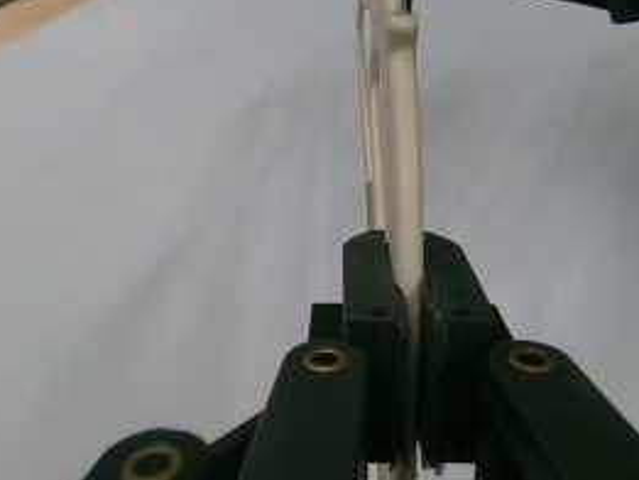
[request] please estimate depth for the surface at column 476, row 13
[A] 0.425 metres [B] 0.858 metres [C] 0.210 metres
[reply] [A] 0.425 metres
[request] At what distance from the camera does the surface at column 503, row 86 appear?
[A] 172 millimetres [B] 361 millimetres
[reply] [B] 361 millimetres
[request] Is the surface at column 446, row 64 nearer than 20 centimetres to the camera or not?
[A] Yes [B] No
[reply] [B] No
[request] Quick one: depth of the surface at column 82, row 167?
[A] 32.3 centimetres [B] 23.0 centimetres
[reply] [A] 32.3 centimetres
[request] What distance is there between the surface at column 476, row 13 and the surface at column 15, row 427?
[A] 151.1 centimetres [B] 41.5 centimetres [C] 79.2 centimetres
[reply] [B] 41.5 centimetres
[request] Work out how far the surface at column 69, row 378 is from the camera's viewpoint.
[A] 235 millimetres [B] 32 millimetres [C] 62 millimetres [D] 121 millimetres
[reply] [A] 235 millimetres
